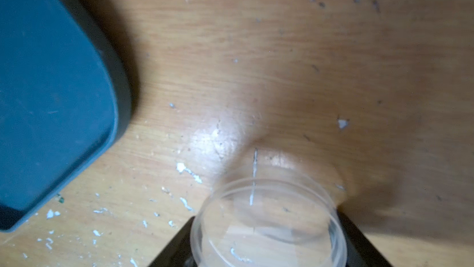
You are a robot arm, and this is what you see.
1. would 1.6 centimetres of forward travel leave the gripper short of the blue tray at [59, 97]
yep
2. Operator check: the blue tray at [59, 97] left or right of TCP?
left
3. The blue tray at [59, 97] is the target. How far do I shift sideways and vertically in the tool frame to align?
11.1 centimetres to the left / 5.0 centimetres up
